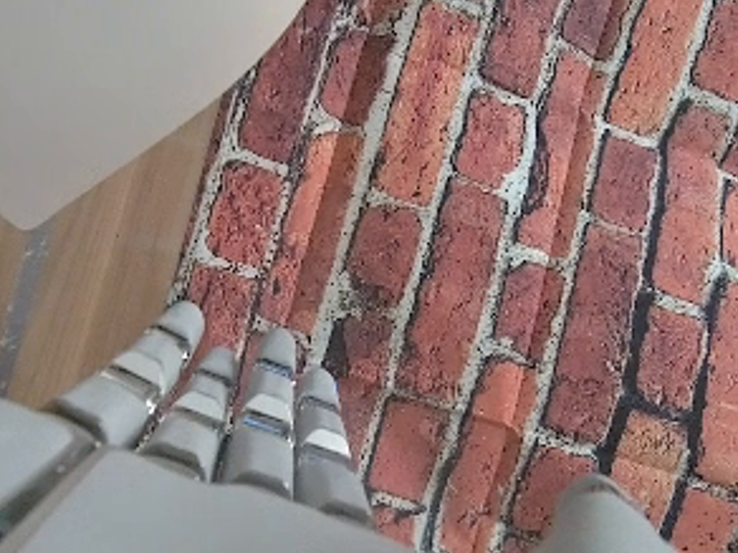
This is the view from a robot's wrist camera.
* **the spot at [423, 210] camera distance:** 544 mm
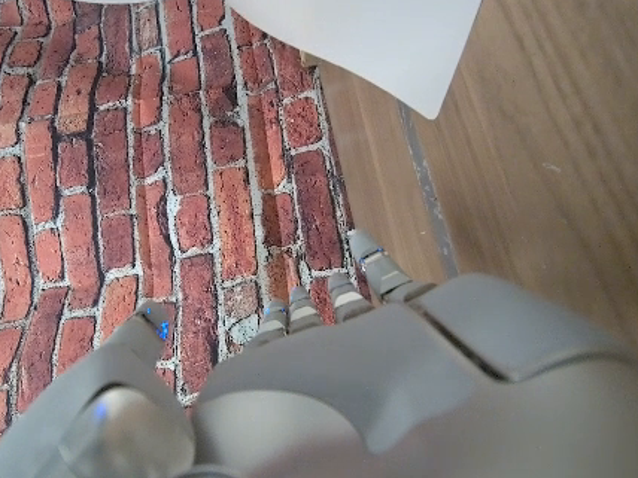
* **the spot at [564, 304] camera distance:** 153 mm
